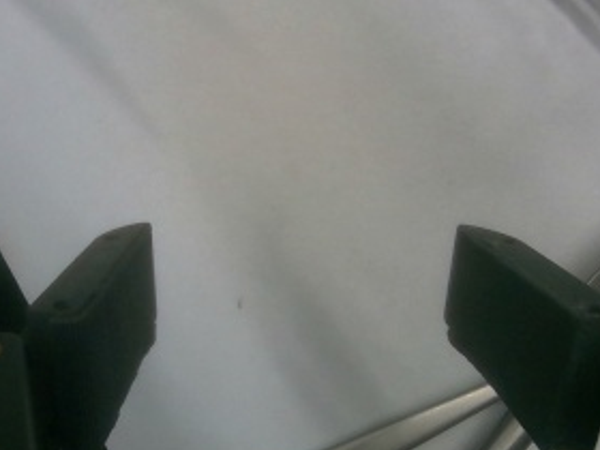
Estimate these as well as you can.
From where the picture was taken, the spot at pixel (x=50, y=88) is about 17.5 cm away.
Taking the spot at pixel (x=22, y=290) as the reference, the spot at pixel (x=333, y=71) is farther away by 3.1 cm.
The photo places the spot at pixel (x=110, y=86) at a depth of 17.8 cm.
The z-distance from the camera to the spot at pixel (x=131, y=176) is 17.1 cm.
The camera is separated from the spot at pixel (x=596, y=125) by 19.3 cm.
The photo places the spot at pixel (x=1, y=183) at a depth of 16.5 cm.
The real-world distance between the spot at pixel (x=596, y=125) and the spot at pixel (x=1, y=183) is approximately 23.2 cm.
